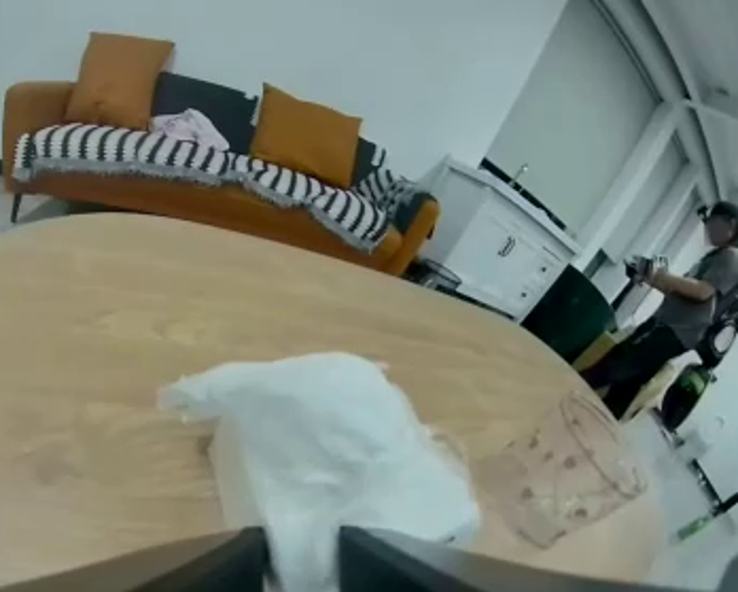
[request] Can you tell how far the point at <107, 192> is from the camera in inches? Tell me briefly.
[reply] Looks like 35.0in.
[request] checking depth order, the point at <287, 393> or the point at <130, 141> nearer the camera? Tell me briefly.
[reply] It looks like the point at <287, 393> is nearer.
[request] Of the point at <435, 355> and the point at <297, 429>, which lies nearer to the camera? Tell me briefly.
[reply] Should be the point at <297, 429>.
[request] How far does the camera sit from the point at <323, 569> in inches? Tell me briefly.
[reply] It's roughly 3.2in from the lens.
[request] quick q: the point at <361, 438> under 10in from the cam?
[reply] Yep.
